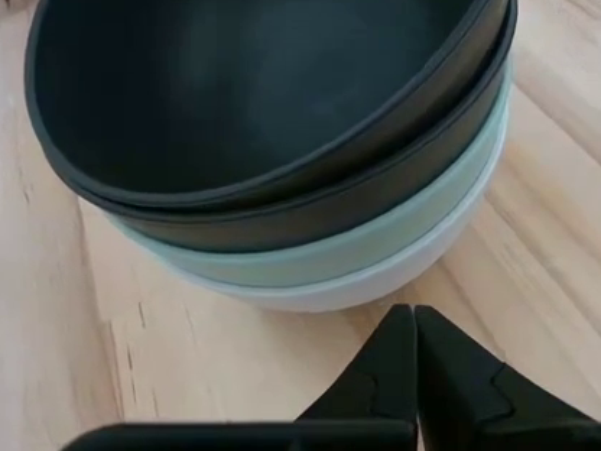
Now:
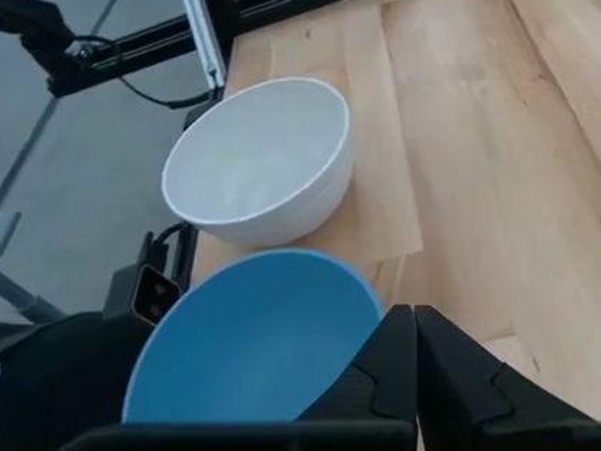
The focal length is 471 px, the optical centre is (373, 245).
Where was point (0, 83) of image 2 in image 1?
out of view
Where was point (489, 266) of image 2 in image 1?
out of view
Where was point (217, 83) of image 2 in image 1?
out of view
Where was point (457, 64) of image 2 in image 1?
out of view
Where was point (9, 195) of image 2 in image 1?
out of view
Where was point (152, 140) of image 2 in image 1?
out of view
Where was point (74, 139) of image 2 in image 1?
out of view
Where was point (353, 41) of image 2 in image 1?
out of view
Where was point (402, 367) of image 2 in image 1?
on the gripper
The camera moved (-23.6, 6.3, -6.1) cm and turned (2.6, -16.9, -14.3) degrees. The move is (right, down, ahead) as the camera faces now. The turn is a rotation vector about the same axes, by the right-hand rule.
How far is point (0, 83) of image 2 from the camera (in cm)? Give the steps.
In image 1: out of view, so can't triangulate
Depth ≈ 291.3 cm
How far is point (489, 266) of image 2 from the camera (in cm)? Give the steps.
In image 1: out of view, so can't triangulate
Depth ≈ 31.4 cm
